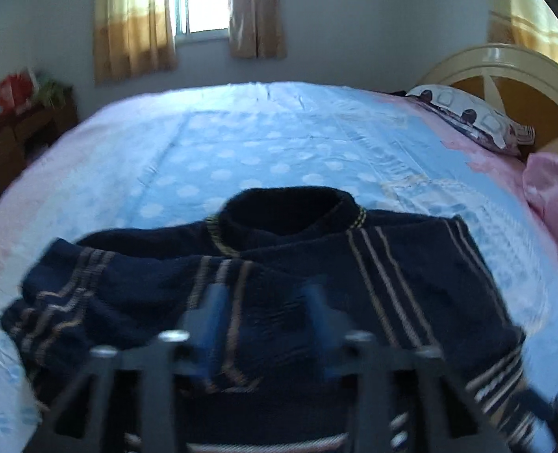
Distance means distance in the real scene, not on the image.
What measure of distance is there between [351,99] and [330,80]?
1.129m

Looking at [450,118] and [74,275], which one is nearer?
[74,275]

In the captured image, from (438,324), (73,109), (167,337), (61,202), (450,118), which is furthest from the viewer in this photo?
(73,109)

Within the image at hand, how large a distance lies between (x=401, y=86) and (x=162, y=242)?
6.727 ft

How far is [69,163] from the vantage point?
392 mm

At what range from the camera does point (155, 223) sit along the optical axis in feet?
0.834

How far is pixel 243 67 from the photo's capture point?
59.60 inches

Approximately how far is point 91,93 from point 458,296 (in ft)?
7.953

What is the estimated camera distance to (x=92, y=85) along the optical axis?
4.230 ft

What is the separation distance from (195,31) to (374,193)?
1.892 metres

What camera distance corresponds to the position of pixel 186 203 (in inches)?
11.18

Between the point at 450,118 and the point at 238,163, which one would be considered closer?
the point at 238,163

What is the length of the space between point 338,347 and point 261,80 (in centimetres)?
192.7

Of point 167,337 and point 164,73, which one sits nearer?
point 167,337

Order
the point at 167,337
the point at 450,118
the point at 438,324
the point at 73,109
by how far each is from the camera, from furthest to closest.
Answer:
1. the point at 73,109
2. the point at 450,118
3. the point at 438,324
4. the point at 167,337

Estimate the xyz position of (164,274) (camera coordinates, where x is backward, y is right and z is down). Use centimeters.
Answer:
(-17.5, -9.2, 3.9)

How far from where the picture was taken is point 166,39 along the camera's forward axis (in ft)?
4.028

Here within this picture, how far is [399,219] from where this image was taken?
25.1cm

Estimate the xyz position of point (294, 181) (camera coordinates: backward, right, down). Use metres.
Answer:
(-0.331, 0.022, -0.063)

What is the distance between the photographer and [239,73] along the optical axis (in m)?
1.539

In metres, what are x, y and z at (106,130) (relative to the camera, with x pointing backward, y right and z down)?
(-0.539, -0.510, -0.292)

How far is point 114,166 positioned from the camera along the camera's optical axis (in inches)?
14.36

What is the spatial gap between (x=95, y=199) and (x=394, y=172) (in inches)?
19.43
